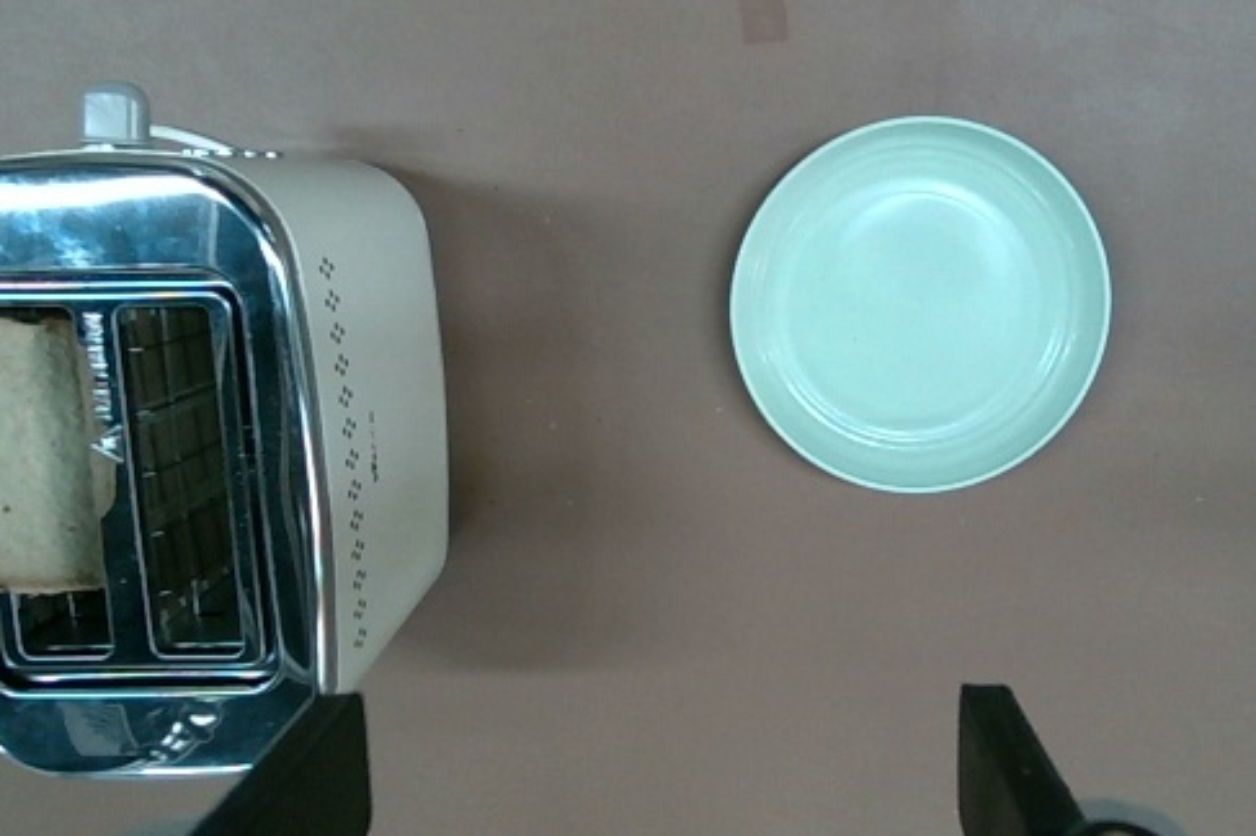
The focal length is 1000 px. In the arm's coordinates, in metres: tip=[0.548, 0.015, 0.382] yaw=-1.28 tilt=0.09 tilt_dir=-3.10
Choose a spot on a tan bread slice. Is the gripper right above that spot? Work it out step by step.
Tan bread slice: at (6, 478)
Going straight down, the gripper lands at: (729, 324)
Error right in the image ~ -0.259 m
Error up in the image ~ -0.018 m
Image right, in the arm's axes = (cos(yaw), sin(yaw)) = (cos(-1.28), sin(-1.28)) = (0.287, -0.958)
Image up, in the arm's axes = (-sin(yaw), cos(yaw)) = (0.958, 0.287)
Move = error right * image right + error up * image up = -0.259 * (0.287, -0.958) + (-0.018) * (0.958, 0.287) = (-0.092, 0.243) m
Goal = tip + move = (0.548, 0.015) + (-0.092, 0.243) = (0.456, 0.258) m
Distance to move = sqrt((-0.092)**2 + 0.243**2) = 0.260 m
Lined up (within 0.02 m)? 0.260 >= 0.02, so no
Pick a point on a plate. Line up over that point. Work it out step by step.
Plate: at (922, 272)
Going straight down, the gripper lands at: (729, 324)
Error right in the image ~ 0.104 m
Error up in the image ~ 0.027 m
Image right, in the arm's axes = (cos(yaw), sin(yaw)) = (cos(-1.28), sin(-1.28)) = (0.287, -0.958)
Image up, in the arm's axes = (-sin(yaw), cos(yaw)) = (0.958, 0.287)
Move = error right * image right + error up * image up = 0.104 * (0.287, -0.958) + 0.027 * (0.958, 0.287) = (0.056, -0.092) m
Goal = tip + move = (0.548, 0.015) + (0.056, -0.092) = (0.604, -0.077) m
Distance to move = sqrt(0.056**2 + (-0.092)**2) = 0.108 m
Already lined up (within 0.02 m)? 0.108 >= 0.02, so no
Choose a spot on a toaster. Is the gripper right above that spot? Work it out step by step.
Toaster: at (246, 295)
Going straight down, the gripper lands at: (729, 324)
Error right in the image ~ -0.171 m
Error up in the image ~ 0.045 m
Image right, in the arm's axes = (cos(yaw), sin(yaw)) = (cos(-1.28), sin(-1.28)) = (0.287, -0.958)
Image up, in the arm's axes = (-sin(yaw), cos(yaw)) = (0.958, 0.287)
Move = error right * image right + error up * image up = -0.171 * (0.287, -0.958) + 0.045 * (0.958, 0.287) = (-0.006, 0.177) m
Goal = tip + move = (0.548, 0.015) + (-0.006, 0.177) = (0.542, 0.192) m
Distance to move = sqrt((-0.006)**2 + 0.177**2) = 0.177 m
Lined up (within 0.02 m)? 0.177 >= 0.02, so no
